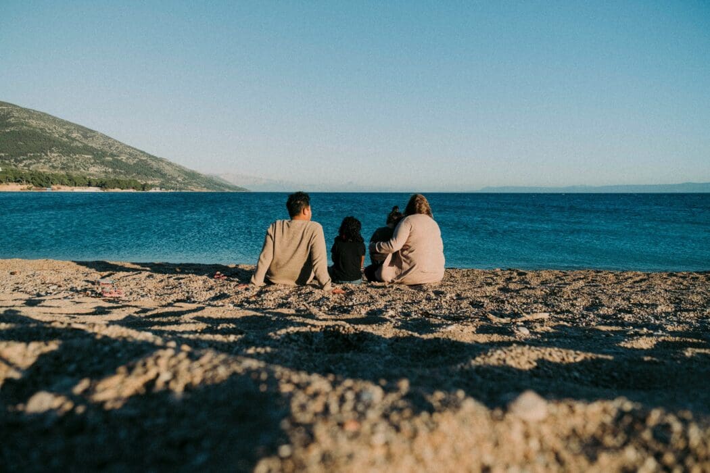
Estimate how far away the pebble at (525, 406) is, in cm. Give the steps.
Opposite edges: (508, 406), (547, 406)
Actual span ≈ 17.3 cm
Apparent span = 547 − 508 = 39 px
Focal length ≈ 380 px
Distance = focal length × actual span / apparent span = 380 × 17.3 / 39 = 168.6 cm
